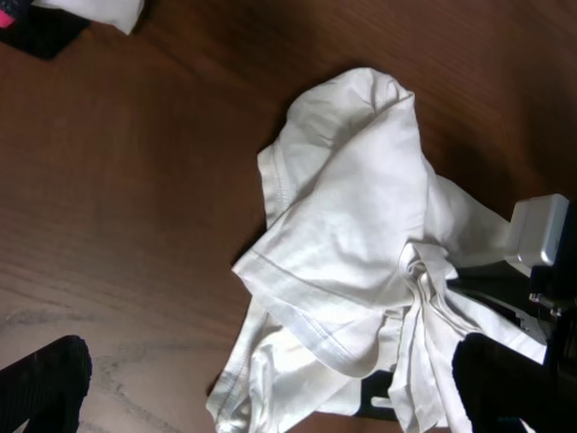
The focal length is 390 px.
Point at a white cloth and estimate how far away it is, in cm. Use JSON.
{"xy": [375, 224], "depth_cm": 31.6}
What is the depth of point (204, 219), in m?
0.289
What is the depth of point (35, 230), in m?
0.254
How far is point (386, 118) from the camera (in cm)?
30.0
